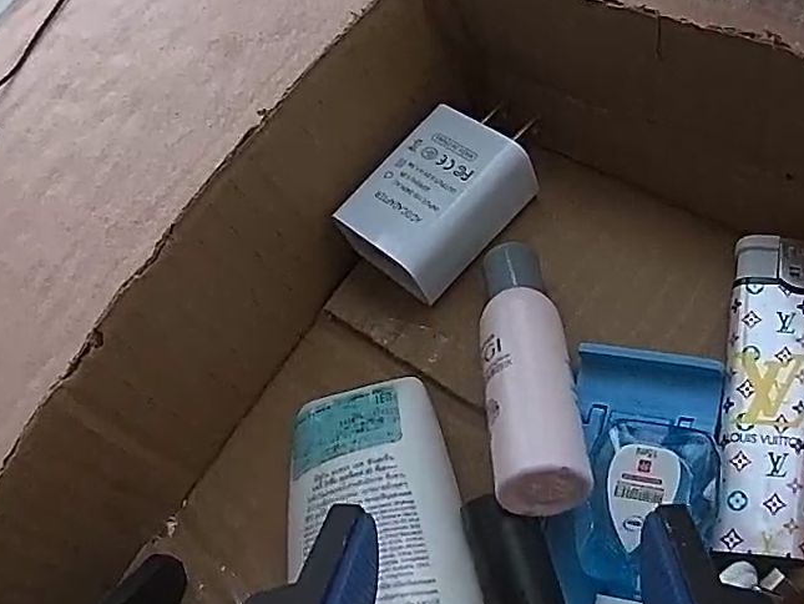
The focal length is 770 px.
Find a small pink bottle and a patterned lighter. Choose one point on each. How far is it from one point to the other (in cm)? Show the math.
Small pink bottle: pixel (526, 412), depth ≈ 16.1 cm
Patterned lighter: pixel (770, 399), depth ≈ 16.8 cm
Gap across the image ≈ 5.6 cm
Depth gap = 16.8 − 16.1 = 0.7 cm
Distance = √(gap across the image² + depth gap²) = √(5.6² + 0.7²) = 5.6 cm
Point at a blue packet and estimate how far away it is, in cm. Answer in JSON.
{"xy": [648, 461], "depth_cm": 15.7}
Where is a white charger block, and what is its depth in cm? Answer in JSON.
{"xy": [435, 205], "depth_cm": 19.9}
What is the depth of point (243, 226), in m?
0.190
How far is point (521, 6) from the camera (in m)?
0.189
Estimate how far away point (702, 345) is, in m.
0.192
